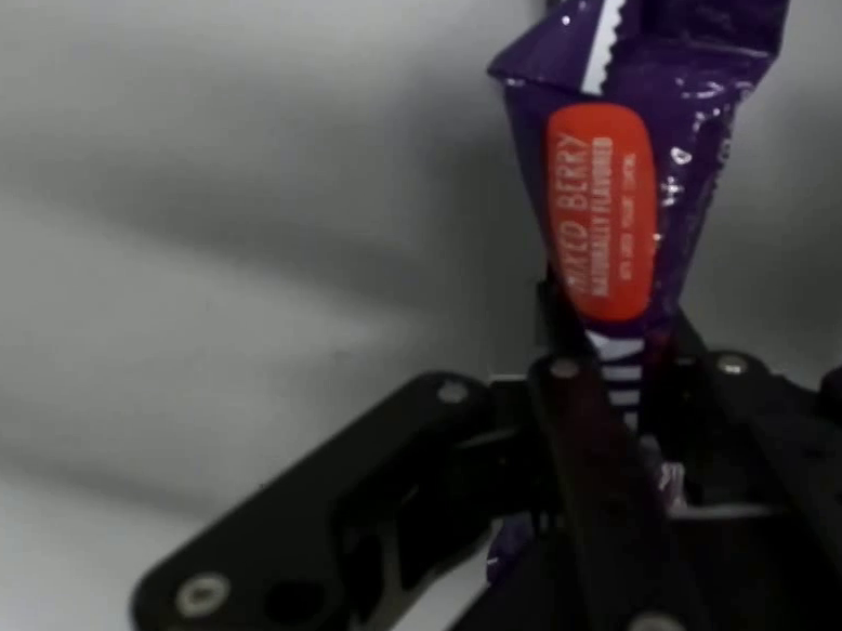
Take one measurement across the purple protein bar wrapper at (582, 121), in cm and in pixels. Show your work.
Physical span ≈ 3.8 cm
Edges: (503, 91), (718, 173)
Apparent span = √((718 − 503)² + (173 − 91)²) = 230 px
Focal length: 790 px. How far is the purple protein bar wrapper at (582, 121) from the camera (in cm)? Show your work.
Distance = focal length × physical span / apparent span = 790 × 3.8 / 230 = 13.1 cm
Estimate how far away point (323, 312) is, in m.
0.18
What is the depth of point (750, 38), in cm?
12.4
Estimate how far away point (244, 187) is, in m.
0.17
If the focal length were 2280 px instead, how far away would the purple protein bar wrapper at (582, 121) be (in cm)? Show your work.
Distance = focal length × physical span / apparent span = 2280 × 3.8 / 230 = 37.7 cm
